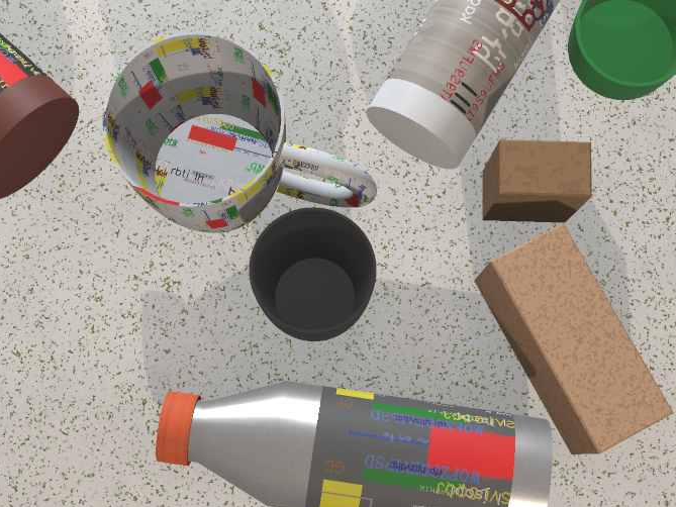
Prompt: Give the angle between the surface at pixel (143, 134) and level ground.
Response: 83°

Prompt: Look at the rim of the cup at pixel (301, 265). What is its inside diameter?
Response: 0.05 m

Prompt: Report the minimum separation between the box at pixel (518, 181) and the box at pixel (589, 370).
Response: 0.01 m

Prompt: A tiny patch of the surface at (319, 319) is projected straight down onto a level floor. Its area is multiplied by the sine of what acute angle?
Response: 90°

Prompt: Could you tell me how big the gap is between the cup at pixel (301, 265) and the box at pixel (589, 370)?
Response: 0.05 m

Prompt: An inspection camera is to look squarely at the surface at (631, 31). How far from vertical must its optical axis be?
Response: 0°

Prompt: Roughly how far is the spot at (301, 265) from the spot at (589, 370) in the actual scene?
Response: 0.14 m

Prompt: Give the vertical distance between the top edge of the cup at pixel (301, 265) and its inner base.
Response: 0.07 m

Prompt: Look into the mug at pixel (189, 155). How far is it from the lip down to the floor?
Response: 0.08 m

